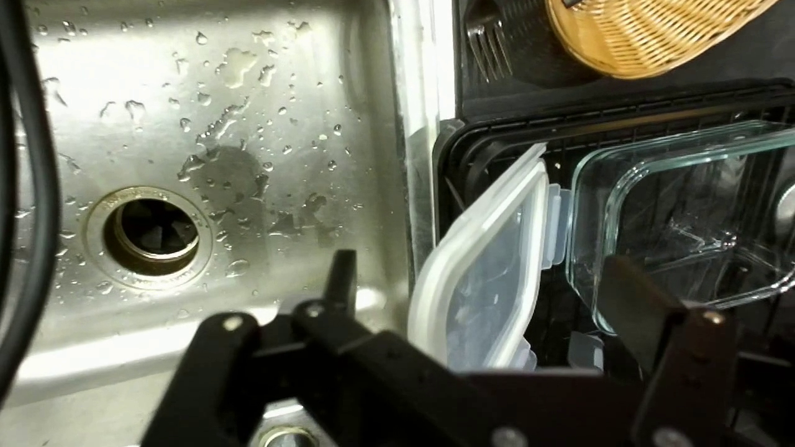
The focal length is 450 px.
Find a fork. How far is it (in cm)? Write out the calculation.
Pixel: (487, 58)
Edge pixels: (469, 43), (504, 36)
Span in pixels = sqrt((504 - 469)^2 + (43 - 36)^2) = 36 px
True span ≈ 2.6 cm
Distance = focal length * true span / span in pixels = 450 * 2.6 / 36 = 32.5 cm
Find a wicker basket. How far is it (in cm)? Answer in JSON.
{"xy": [633, 38], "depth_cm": 31.6}
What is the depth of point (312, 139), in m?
0.445
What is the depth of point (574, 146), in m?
0.308
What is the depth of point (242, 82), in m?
0.412
